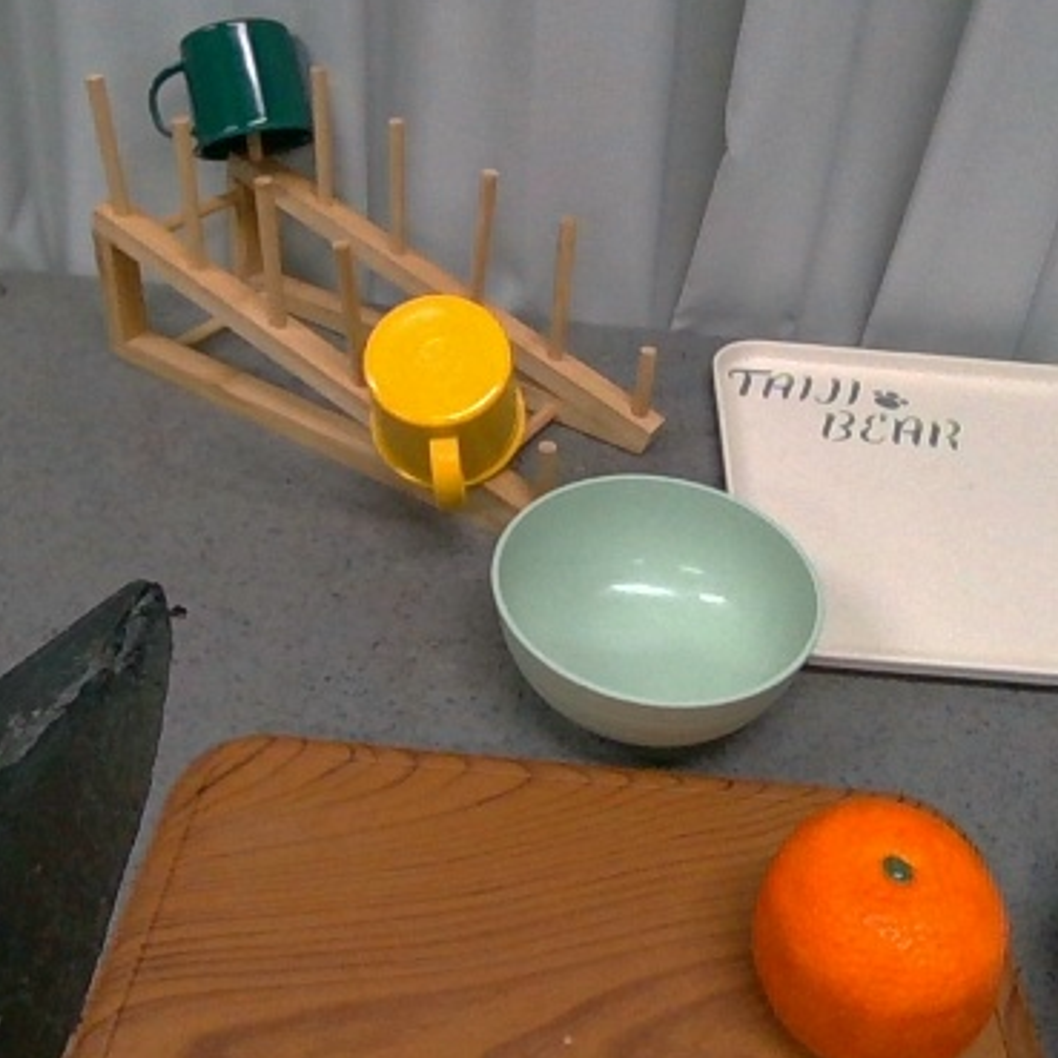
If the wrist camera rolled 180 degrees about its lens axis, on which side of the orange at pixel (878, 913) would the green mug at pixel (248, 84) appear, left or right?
right
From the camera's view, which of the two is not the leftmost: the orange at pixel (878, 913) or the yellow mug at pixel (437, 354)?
the orange
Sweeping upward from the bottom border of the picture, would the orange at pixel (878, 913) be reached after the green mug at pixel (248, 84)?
no
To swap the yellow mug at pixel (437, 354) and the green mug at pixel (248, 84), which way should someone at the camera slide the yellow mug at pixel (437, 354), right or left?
left
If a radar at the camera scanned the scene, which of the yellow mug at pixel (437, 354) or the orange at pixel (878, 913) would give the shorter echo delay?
the orange
